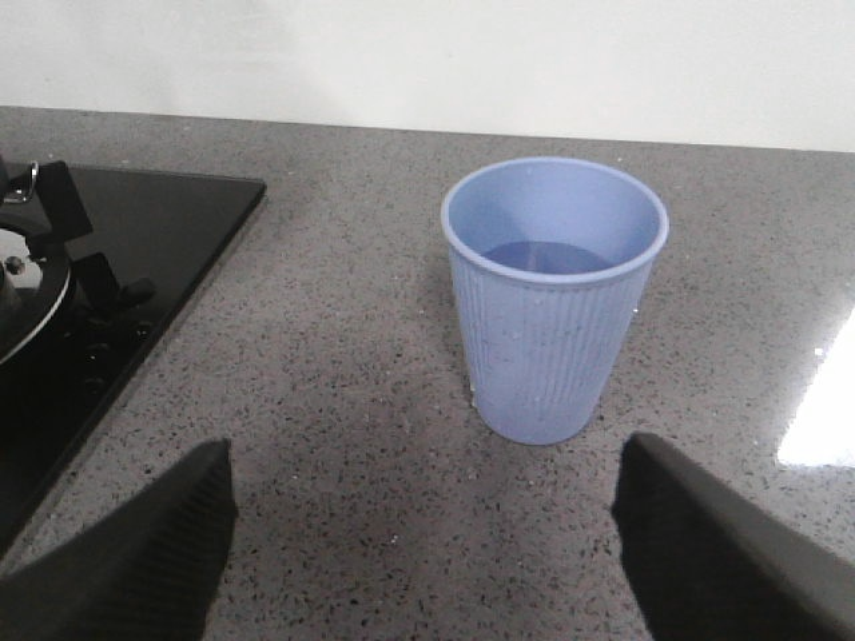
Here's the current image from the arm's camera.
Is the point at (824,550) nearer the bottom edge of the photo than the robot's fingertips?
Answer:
Yes.
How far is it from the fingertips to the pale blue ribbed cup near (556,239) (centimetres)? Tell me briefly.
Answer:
Close to 18.8 centimetres.
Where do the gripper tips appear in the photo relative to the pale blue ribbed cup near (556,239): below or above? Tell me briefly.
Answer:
The gripper tips appear below the pale blue ribbed cup near (556,239) in the photo.
